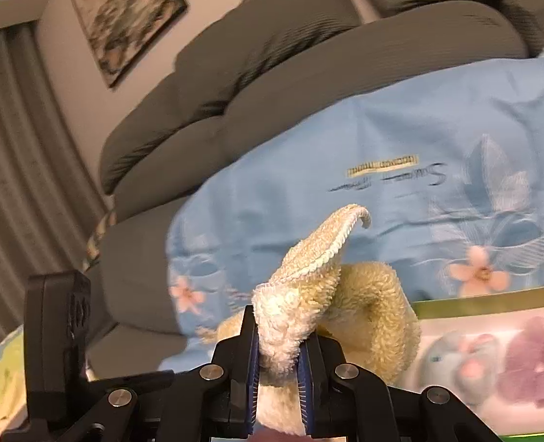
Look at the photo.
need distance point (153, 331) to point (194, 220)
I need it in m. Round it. Around 0.40 meters.
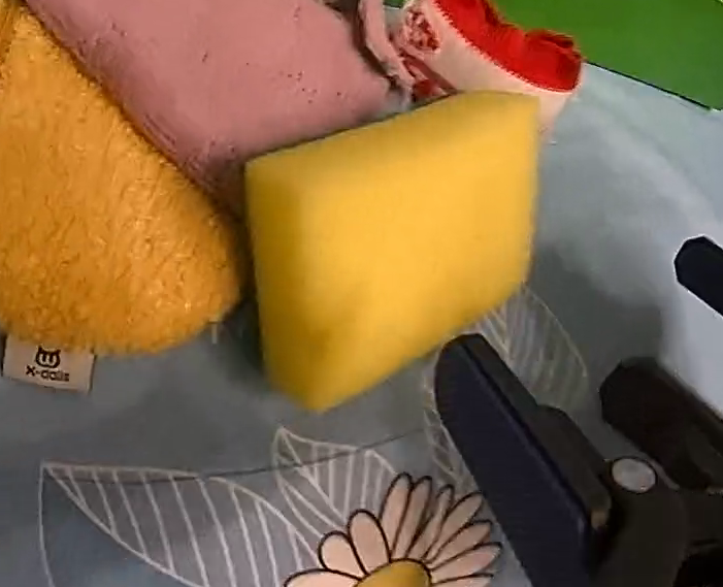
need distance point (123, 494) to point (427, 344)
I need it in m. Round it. Around 0.09 meters.
